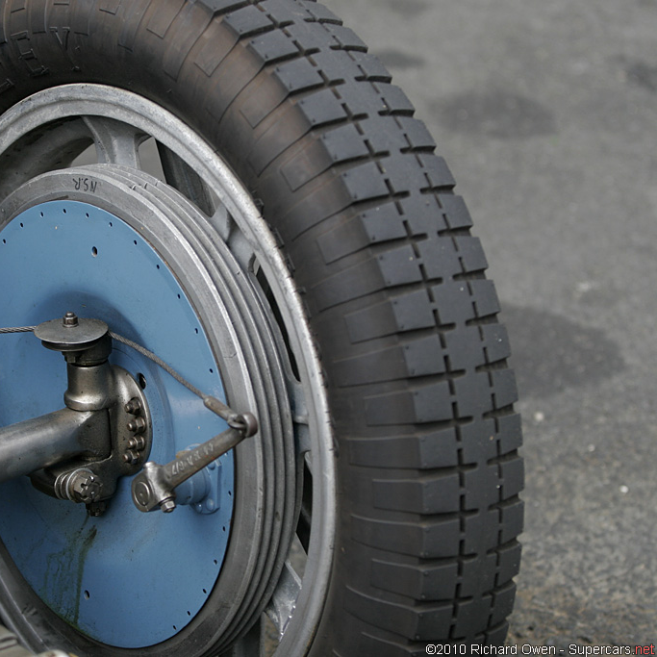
(1) Say the depth of the blue brake drum located at (33,385). (Unit: feet)
Solution: 4.5
